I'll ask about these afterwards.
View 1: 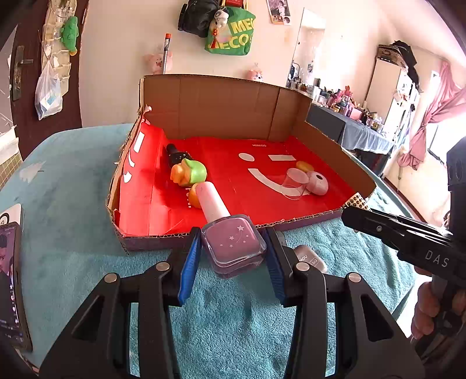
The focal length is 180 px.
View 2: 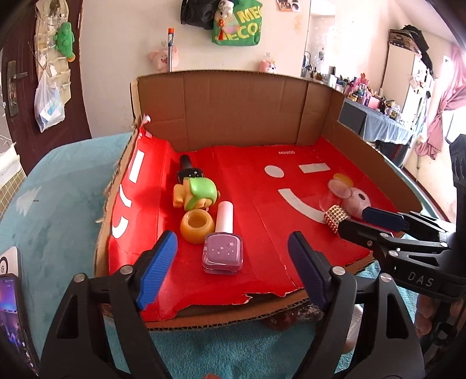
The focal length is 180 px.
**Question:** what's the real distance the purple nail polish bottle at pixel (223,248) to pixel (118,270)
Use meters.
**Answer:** About 0.095 m.

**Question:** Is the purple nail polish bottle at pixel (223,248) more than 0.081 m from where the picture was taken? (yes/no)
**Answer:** Yes.

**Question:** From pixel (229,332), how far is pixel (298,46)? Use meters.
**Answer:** About 1.655 m.

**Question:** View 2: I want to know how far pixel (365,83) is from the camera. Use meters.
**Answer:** About 1.281 m.

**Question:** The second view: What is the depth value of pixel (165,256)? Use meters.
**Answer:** About 0.092 m.

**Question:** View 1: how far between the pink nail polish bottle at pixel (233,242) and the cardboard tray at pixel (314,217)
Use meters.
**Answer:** About 0.128 m.

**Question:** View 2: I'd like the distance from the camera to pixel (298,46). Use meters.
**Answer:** About 1.052 m.

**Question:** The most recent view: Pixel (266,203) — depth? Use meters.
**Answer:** About 0.217 m.

